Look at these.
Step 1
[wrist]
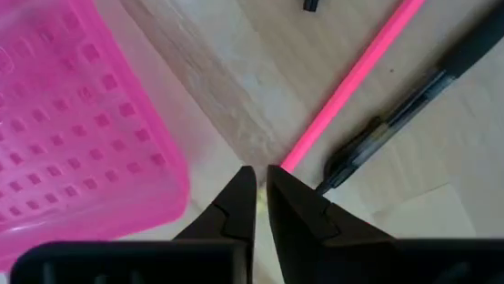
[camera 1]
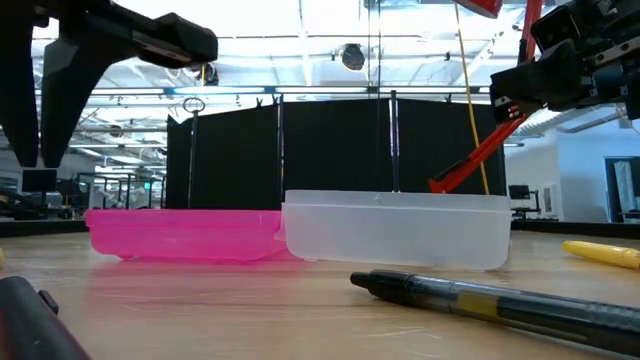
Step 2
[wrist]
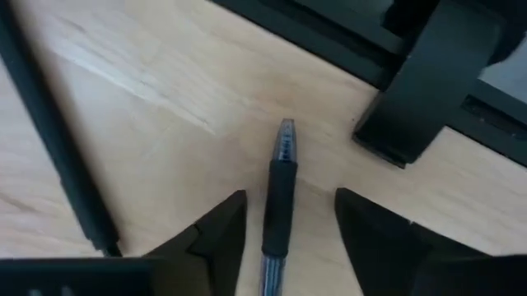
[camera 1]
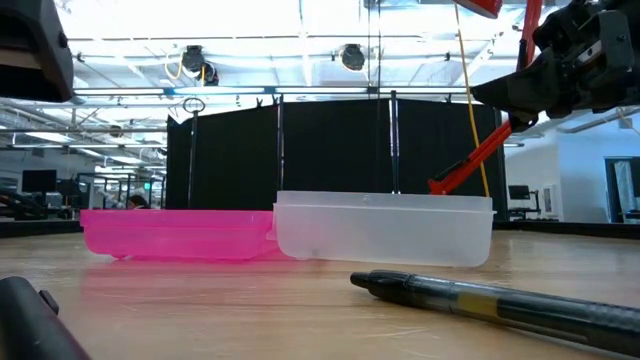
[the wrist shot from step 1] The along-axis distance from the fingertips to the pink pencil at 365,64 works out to 0.041 m.
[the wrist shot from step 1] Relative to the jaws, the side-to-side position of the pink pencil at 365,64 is 0.052 m to the right.
